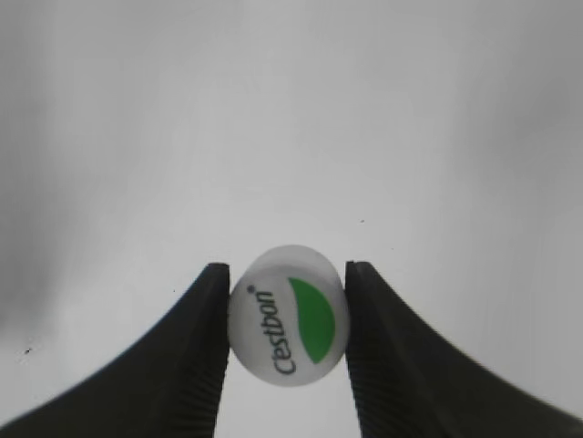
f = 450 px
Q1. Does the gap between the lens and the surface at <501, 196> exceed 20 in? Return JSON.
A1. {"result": false}

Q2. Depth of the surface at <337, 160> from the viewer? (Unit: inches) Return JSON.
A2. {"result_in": 8.5}

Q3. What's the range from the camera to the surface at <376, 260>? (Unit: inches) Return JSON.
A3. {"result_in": 8.8}

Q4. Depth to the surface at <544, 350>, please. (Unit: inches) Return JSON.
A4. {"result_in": 8.6}

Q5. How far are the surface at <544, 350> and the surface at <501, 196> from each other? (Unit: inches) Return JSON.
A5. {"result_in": 3.1}

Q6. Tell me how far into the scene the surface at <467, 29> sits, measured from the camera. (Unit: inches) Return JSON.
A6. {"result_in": 7.8}

